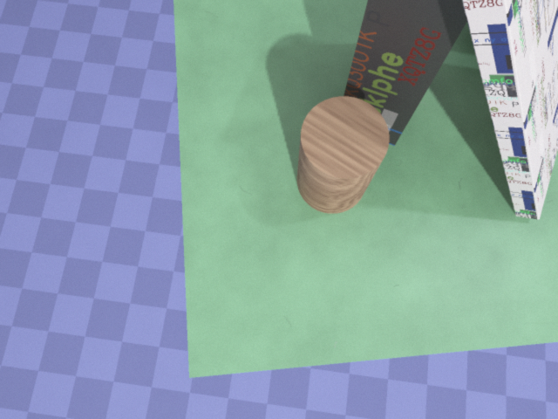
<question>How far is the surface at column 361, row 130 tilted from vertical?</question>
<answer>90 deg</answer>
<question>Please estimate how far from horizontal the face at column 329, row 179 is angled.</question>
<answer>89 deg</answer>
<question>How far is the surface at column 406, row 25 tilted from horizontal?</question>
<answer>90 deg</answer>
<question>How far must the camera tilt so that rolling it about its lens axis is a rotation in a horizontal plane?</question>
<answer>15 deg</answer>
